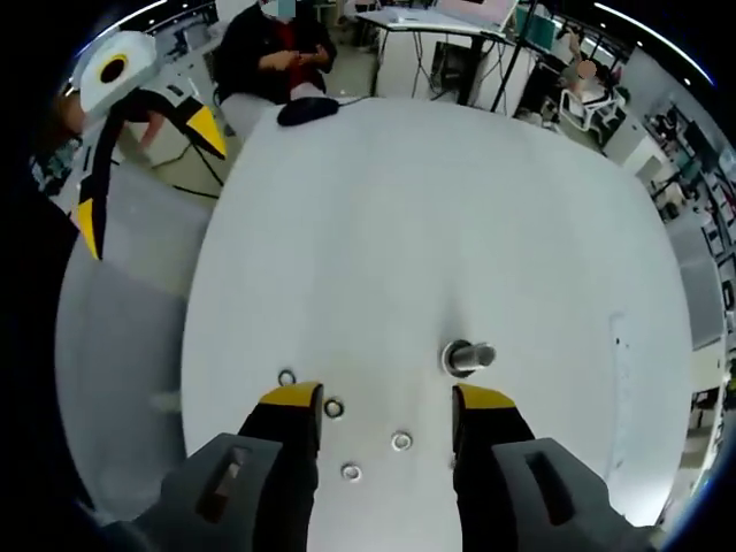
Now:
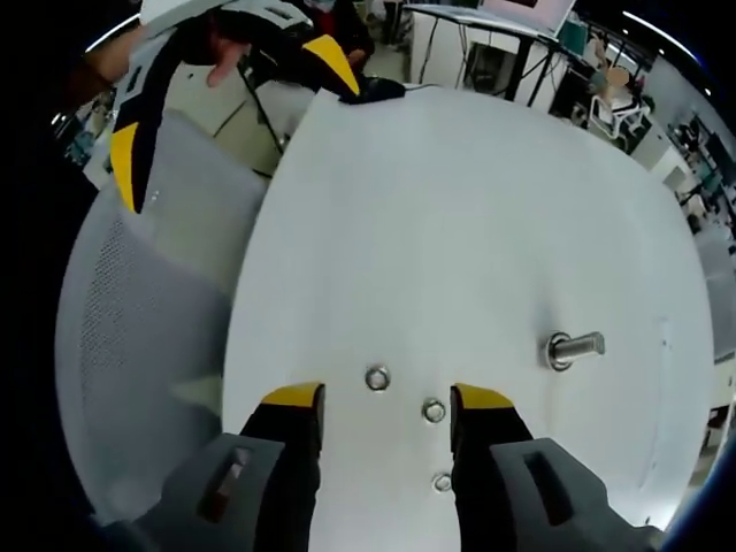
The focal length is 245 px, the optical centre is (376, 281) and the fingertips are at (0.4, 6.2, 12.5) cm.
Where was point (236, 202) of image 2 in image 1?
[185, 229]
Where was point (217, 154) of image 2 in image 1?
[162, 191]
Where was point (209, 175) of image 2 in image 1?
[160, 209]
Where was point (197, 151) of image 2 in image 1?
[144, 191]
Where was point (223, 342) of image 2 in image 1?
[182, 351]
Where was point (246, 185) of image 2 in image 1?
[190, 214]
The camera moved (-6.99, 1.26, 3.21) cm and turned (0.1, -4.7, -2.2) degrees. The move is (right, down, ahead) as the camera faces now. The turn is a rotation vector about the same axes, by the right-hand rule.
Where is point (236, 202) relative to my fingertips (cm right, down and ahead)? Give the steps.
Same point in image 1: (185, 229)
Lens distortion: too large to triangulate
Estimated depth: about 22.8 cm
Right of the camera: about -15.5 cm
Down from the camera: about -8.7 cm
Offset = (right, down, depth) - fingertips = (-15.5, -8.7, 22.8) - (0.4, 6.2, 12.5) = (-15.9, -14.9, 10.3) cm
Between the fingers? no
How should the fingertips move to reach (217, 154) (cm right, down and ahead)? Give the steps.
Same point in image 1: (162, 191)
Lens distortion: too large to triangulate
Estimated depth: about 19.2 cm
Right of the camera: about -16.8 cm
Down from the camera: about -13.4 cm
Offset = (right, down, depth) - fingertips = (-16.8, -13.4, 19.2) - (0.4, 6.2, 12.5) = (-17.2, -19.6, 6.7) cm
Between the fingers? no
